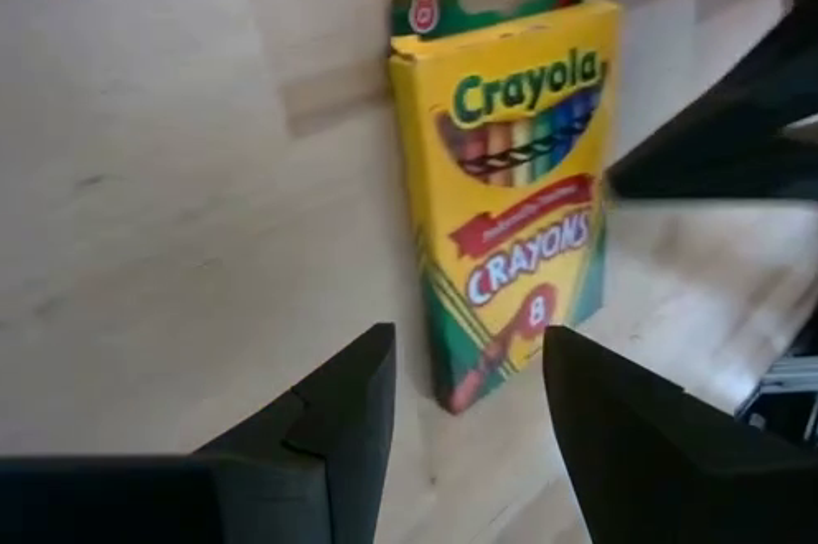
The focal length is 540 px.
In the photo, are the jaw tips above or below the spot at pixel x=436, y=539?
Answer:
Above.
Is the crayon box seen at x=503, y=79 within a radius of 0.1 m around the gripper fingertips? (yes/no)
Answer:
Yes.
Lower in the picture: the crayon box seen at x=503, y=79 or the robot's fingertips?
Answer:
The robot's fingertips.
